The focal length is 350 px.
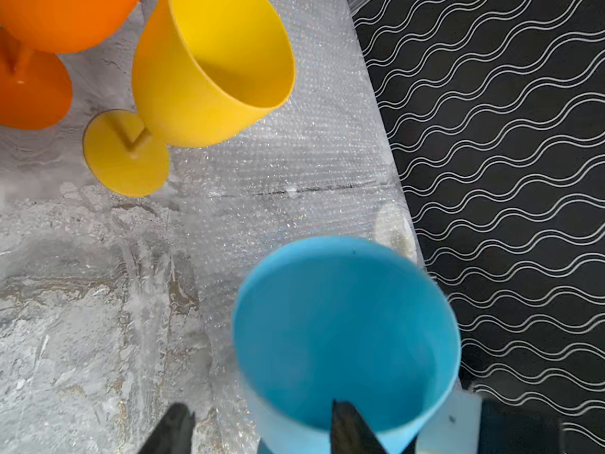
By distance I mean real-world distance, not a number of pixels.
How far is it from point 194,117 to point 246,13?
75mm

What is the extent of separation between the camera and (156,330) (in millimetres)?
280

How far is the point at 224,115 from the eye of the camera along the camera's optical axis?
0.18 meters

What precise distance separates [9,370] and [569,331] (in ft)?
2.34

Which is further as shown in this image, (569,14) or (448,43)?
(448,43)

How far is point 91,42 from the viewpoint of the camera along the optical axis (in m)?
0.18

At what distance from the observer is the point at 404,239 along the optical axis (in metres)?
0.61

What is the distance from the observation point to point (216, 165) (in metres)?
0.36

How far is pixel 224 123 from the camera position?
191 mm

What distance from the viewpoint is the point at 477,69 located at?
61.1cm

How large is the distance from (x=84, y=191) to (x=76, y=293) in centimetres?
7.4

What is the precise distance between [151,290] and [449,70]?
1.967ft

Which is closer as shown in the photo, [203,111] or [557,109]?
[203,111]

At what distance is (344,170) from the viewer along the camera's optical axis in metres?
0.53

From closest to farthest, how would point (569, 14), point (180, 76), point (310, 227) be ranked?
point (180, 76) < point (310, 227) < point (569, 14)

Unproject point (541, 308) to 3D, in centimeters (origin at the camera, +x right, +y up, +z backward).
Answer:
(38.1, -12.4, -61.0)

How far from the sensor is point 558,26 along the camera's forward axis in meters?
0.54

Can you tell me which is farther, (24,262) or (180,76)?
(24,262)

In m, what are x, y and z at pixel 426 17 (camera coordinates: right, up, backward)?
(0.214, 0.344, -0.647)

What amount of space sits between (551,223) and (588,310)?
0.426ft

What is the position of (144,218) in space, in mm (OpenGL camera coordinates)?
(-138, 7, -291)

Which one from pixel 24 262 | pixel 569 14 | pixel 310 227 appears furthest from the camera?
pixel 569 14

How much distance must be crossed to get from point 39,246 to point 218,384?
18.3 centimetres
